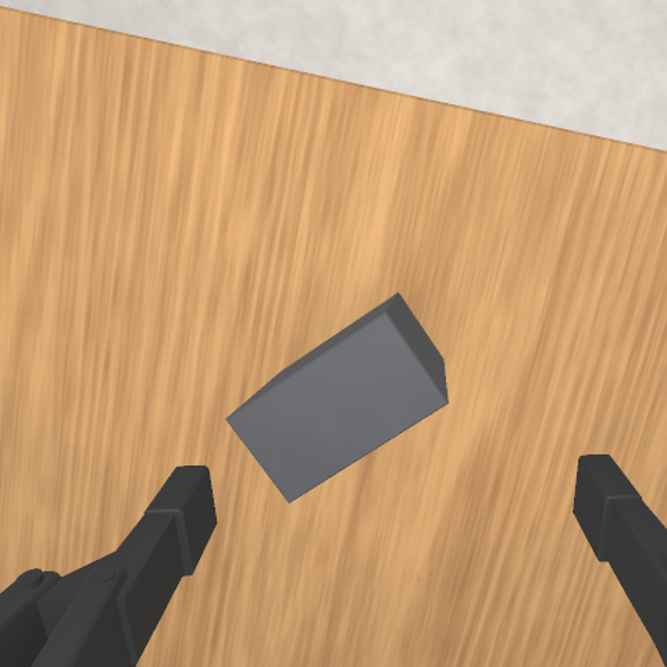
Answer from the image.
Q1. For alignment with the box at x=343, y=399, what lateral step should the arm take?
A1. 2.2cm left.

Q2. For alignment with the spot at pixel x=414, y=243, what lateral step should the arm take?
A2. 1.3cm right.

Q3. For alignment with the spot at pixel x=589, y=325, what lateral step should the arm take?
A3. 11.7cm right.

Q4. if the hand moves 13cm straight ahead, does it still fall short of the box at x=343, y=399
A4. Nope.

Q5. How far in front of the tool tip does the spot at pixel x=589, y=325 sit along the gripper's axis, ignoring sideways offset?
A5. About 15.5cm.

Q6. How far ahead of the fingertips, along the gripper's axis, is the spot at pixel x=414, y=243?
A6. About 17.0cm.

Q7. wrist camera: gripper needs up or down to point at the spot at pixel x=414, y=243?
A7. Up.

